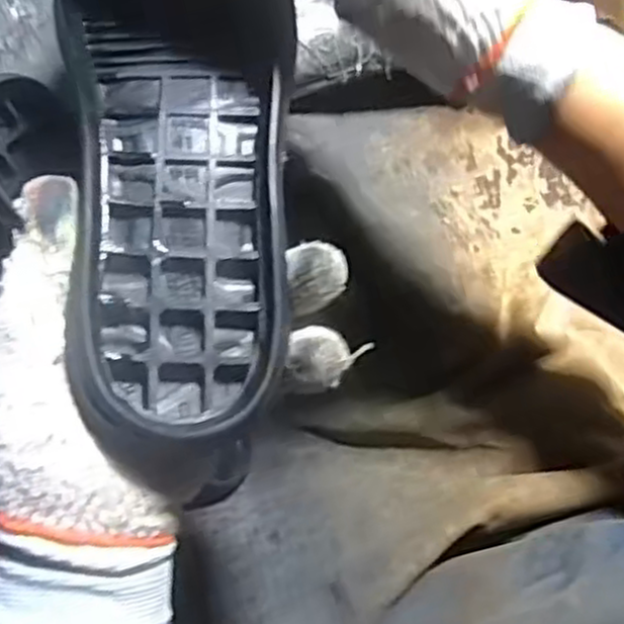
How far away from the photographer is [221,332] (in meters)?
0.294

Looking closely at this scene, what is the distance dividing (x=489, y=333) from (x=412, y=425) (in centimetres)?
7.4

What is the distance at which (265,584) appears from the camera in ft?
1.495

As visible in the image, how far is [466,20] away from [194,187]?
0.121 metres

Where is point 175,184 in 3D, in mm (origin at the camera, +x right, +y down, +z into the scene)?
(-54, -51, 296)

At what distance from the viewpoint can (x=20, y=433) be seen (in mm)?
265

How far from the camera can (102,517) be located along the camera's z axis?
276 millimetres

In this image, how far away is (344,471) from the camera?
46.9cm

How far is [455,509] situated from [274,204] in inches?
8.16

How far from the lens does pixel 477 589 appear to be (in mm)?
375

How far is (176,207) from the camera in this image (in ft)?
0.965

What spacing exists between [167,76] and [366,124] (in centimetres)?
21.2

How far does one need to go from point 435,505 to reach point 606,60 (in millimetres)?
239

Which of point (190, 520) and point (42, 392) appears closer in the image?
point (42, 392)

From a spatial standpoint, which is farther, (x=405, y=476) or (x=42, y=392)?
(x=405, y=476)

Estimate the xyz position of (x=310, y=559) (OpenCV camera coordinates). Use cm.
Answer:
(-0.1, 14.0, 45.1)

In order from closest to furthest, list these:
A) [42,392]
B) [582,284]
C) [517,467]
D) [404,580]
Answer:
[42,392] < [582,284] < [404,580] < [517,467]

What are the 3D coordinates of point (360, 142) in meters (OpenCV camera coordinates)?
(0.032, -0.112, 0.488)

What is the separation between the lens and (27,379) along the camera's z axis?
0.872 ft

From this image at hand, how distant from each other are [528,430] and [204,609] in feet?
0.706

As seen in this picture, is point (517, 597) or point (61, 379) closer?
point (61, 379)

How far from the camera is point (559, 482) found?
412mm

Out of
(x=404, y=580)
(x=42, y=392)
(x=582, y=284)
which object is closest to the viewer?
(x=42, y=392)
